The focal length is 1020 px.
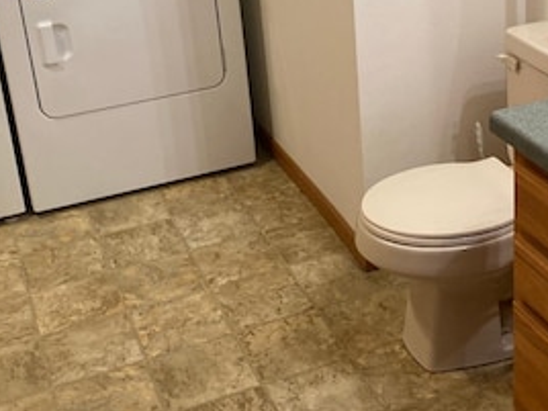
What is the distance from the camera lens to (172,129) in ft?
11.1

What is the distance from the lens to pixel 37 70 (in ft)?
10.3

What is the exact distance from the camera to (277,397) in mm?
2429

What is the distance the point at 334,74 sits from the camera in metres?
2.77

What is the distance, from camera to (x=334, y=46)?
2.71 metres

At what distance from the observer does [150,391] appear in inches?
98.6

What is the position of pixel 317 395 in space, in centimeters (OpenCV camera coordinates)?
(11, 44, 242)

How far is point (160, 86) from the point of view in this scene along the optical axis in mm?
3301

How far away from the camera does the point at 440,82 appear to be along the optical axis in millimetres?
2683

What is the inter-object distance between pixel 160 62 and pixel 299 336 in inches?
43.1

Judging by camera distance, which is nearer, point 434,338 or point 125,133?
point 434,338

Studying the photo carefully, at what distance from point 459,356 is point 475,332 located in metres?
0.07

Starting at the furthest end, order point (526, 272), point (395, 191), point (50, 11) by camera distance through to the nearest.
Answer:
point (50, 11), point (395, 191), point (526, 272)

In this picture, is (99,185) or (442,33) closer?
(442,33)

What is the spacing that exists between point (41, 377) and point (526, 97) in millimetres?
1369

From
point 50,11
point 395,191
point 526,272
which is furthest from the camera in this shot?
point 50,11

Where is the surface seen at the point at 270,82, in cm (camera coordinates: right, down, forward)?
(-1, -41, 341)

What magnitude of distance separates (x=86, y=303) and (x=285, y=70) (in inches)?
37.0

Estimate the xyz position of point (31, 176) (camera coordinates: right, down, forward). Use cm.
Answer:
(-76, -10, 329)

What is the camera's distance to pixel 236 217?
323cm

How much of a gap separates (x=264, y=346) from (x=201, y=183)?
986mm

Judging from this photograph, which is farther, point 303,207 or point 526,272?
point 303,207

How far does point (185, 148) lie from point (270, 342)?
1001 mm
